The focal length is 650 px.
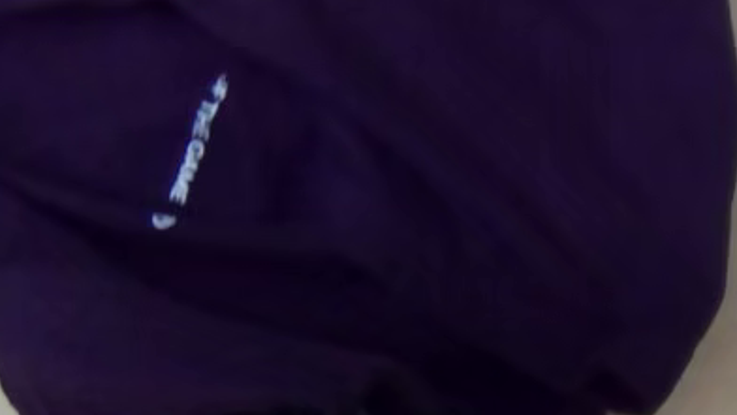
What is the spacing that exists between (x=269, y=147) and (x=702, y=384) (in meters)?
0.182

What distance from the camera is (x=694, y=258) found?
0.598 feet

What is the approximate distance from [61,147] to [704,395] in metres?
0.281

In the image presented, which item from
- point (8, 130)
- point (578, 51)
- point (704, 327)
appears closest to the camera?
point (704, 327)

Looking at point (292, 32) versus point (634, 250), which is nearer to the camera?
point (634, 250)

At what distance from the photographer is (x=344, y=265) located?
21.1cm

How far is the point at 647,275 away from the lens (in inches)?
7.20

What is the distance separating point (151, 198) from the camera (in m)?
0.246

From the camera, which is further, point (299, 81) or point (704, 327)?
point (299, 81)

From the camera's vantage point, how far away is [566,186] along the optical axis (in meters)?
0.196

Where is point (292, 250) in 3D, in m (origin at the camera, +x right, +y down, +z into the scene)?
(-0.026, 0.014, 0.216)

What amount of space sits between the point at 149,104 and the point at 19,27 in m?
0.102

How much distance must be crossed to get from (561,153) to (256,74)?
0.394 ft

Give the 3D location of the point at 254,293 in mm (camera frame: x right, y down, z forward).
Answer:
(-39, 30, 220)

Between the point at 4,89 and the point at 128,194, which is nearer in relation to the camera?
the point at 128,194

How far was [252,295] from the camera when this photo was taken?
22.0 centimetres

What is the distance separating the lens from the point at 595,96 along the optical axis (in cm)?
21.3

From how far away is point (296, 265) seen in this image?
0.711 ft

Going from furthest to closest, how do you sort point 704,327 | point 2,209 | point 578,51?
point 2,209 → point 578,51 → point 704,327

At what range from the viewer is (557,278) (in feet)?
0.623

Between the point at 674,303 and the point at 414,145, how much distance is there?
0.097 metres

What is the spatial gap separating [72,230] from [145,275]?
0.131 feet

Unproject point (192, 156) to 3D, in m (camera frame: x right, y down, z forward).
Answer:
(-0.069, -0.020, 0.247)
